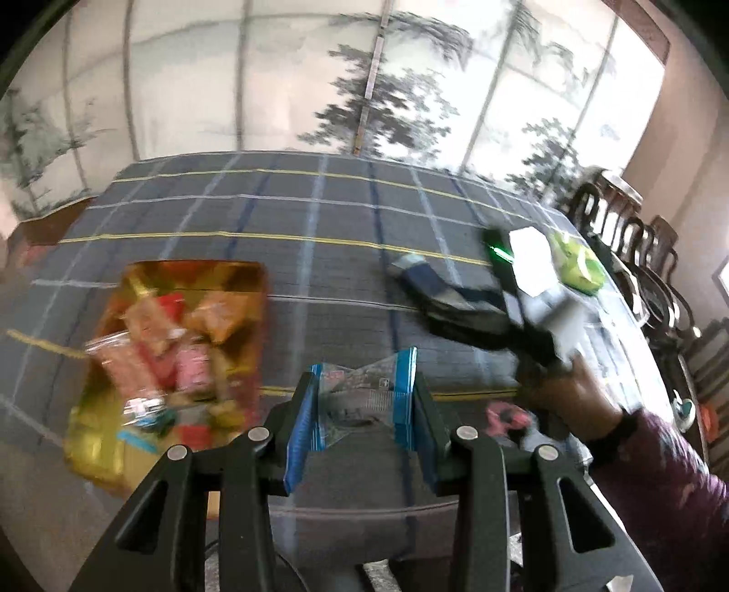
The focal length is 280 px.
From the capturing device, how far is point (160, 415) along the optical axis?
0.182m

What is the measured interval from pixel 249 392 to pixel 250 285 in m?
0.126

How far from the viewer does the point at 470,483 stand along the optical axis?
53mm

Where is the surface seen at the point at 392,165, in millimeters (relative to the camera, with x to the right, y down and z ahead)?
(70, -342, 601)

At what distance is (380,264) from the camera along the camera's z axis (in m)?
0.368

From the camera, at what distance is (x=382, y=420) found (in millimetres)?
102

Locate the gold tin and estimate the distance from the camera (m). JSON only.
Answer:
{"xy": [182, 273], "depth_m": 0.262}

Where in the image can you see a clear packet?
(362, 396)

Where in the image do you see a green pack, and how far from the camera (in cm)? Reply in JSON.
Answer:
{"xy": [581, 269], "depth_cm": 40.6}

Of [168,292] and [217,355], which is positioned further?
[168,292]

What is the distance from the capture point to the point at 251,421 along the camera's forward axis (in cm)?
17.9

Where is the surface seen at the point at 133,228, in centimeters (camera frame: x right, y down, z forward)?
(-38.6, -13.6, 33.8)

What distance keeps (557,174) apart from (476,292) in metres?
1.315

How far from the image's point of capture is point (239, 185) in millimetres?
446

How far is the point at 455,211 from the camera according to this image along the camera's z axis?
0.510 meters

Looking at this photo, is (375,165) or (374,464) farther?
(375,165)

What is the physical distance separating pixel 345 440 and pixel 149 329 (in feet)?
0.692

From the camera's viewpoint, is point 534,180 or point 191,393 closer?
point 191,393

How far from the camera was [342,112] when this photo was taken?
0.854 m

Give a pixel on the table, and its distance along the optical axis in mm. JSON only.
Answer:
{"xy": [319, 255], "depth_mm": 358}

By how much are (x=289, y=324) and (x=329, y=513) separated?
189mm
